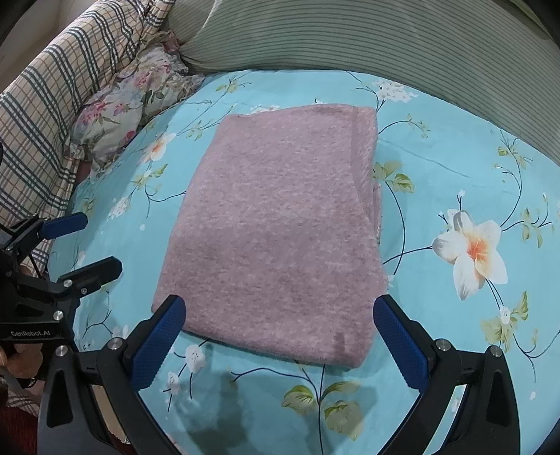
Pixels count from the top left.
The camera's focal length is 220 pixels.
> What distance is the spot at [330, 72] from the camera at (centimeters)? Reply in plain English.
The camera is separated from the spot at [330, 72] by 36.1 cm.
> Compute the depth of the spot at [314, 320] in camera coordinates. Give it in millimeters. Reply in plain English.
Seen from the camera, the spot at [314, 320] lies at a depth of 174 mm.
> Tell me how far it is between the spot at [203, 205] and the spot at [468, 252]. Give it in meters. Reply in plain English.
The straight-line distance between the spot at [203, 205] and the spot at [468, 252] is 0.311 m.
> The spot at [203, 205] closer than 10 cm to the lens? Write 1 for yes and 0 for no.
0
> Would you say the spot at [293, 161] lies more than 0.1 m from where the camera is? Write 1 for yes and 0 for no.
1
